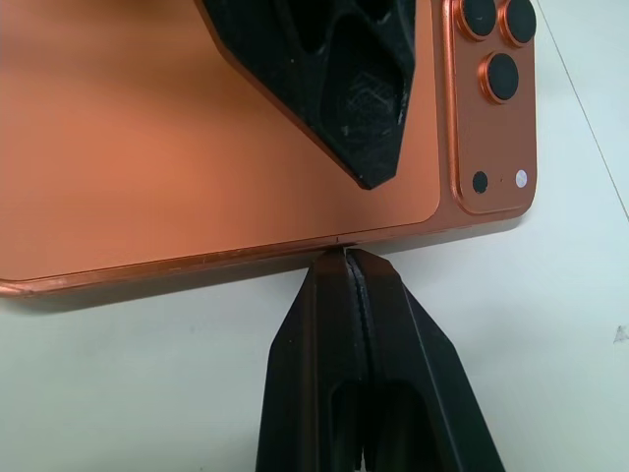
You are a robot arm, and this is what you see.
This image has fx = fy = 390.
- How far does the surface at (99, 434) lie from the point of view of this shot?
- 7.5 cm or so.
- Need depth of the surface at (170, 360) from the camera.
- Its depth is about 8.4 cm.
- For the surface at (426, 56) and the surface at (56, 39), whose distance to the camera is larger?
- Looks like the surface at (426, 56).
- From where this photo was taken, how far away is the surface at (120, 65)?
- 8.1 cm, roughly.
